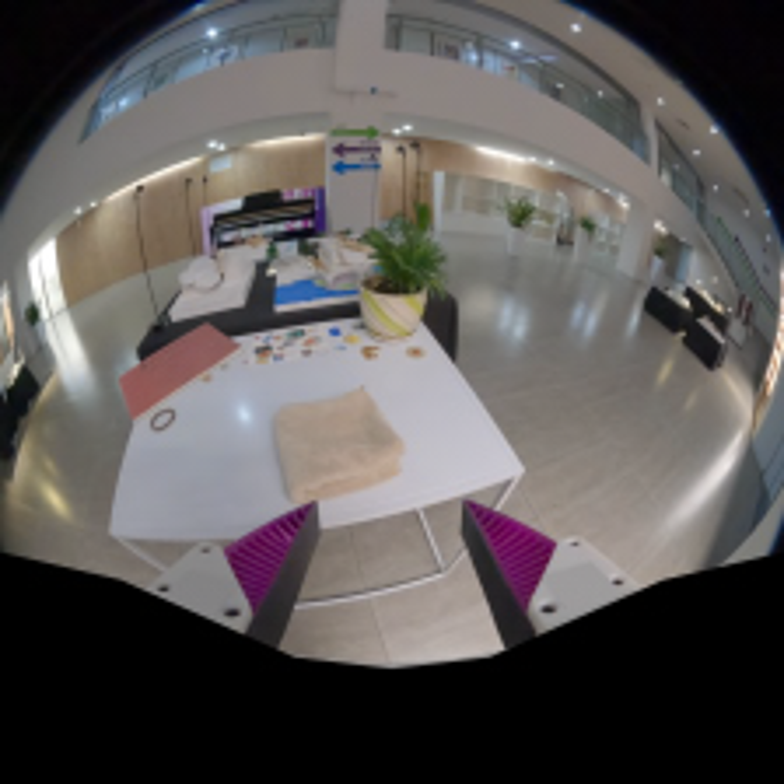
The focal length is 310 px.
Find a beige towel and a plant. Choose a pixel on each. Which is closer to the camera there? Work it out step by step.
Beige towel: at (341, 446), depth ≈ 49.2 cm
Plant: at (411, 260), depth ≈ 67.0 cm
Depths: 49.2 < 67.0
Answer: beige towel
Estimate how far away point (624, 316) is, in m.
3.27
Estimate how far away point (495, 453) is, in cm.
55.2
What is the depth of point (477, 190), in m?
4.99
